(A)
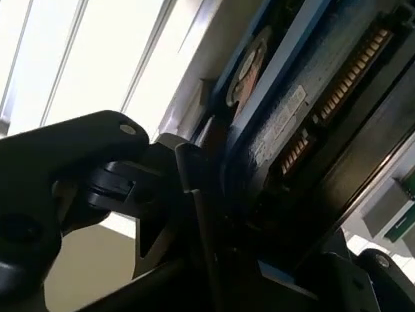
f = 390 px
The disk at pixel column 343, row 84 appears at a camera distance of 92 mm.
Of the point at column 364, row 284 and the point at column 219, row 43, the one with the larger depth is the point at column 219, row 43.
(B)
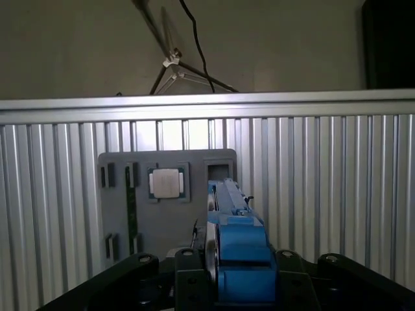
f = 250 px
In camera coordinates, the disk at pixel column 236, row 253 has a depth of 99 mm.
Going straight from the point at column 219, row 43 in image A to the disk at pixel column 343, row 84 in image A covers 136 mm.
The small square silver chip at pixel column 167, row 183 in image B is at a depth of 367 mm.
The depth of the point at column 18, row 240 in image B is 394 mm.
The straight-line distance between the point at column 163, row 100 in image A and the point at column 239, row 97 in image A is 90 mm.
